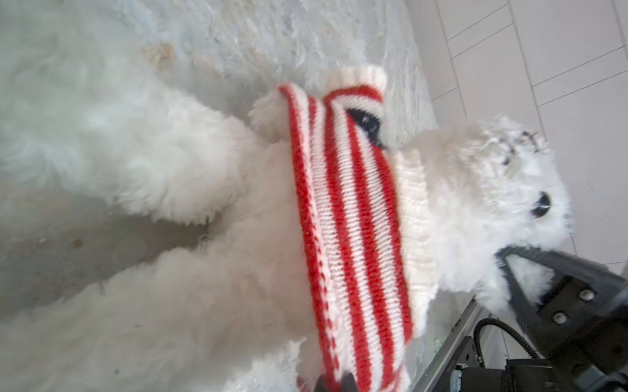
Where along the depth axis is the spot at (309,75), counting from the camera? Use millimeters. 318 mm
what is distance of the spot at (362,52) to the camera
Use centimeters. 42.5 cm
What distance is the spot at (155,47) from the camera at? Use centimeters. 20.2 cm
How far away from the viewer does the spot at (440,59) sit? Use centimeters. 66.3 cm
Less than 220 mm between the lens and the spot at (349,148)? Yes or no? yes
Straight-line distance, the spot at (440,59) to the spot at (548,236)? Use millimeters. 592 mm
